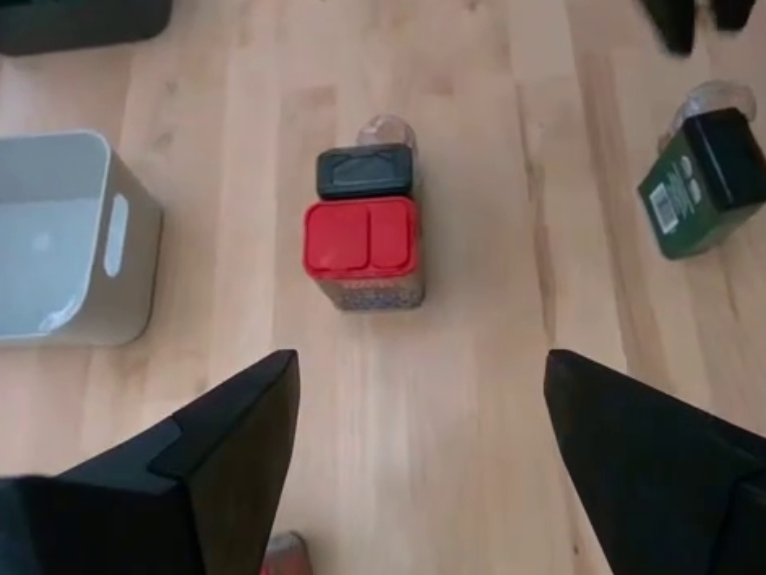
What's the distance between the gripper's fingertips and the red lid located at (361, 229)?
~196 millimeters

